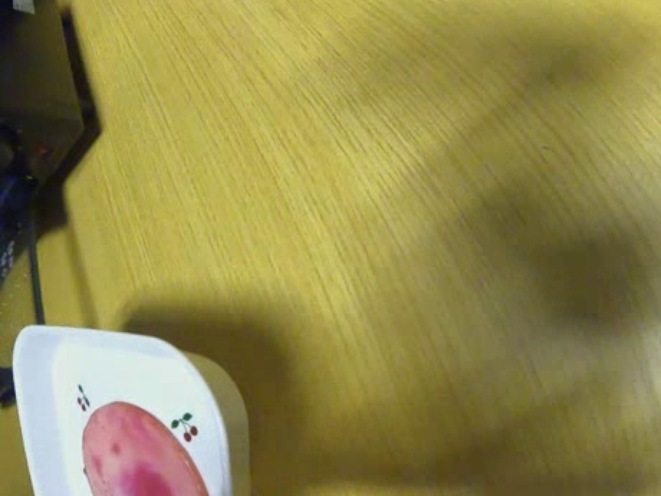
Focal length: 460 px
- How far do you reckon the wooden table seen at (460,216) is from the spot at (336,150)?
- The distance is about 6.9 centimetres.
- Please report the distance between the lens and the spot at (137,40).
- About 27.2 centimetres.
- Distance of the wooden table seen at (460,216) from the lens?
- Estimated at 18.9 centimetres.
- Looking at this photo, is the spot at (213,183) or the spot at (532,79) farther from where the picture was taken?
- the spot at (213,183)
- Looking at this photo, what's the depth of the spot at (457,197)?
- Its depth is about 19.1 centimetres.
